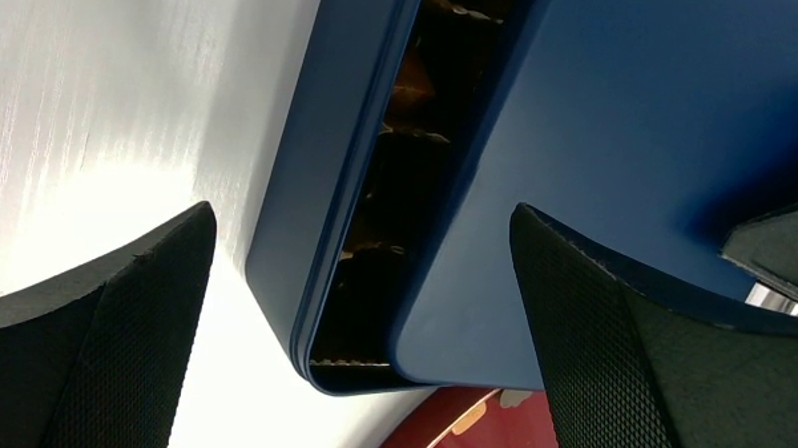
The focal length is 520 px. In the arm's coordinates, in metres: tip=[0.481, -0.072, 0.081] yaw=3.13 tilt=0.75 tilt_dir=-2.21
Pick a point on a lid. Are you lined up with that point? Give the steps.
Lid: at (627, 126)
Where the gripper would land, going straight down: (354, 213)
Error right in the picture: about 0.093 m
Error up in the picture: about 0.020 m
Picture right, in the arm's axes = (cos(yaw), sin(yaw)) = (cos(3.13), sin(3.13)) = (-1.000, 0.012)
Picture up, in the arm's axes = (-sin(yaw), cos(yaw)) = (-0.012, -1.000)
Move = error right * picture right + error up * picture up = 0.093 * (-1.000, 0.012) + 0.020 * (-0.012, -1.000) = (-0.093, -0.019) m
Goal = tip + move = (0.481, -0.072) + (-0.093, -0.019) = (0.388, -0.091) m
Length of the move = sqrt((-0.093)^2 + (-0.019)^2) = 0.095 m
Lined up (within 0.02 m)? 0.095 >= 0.02, so no
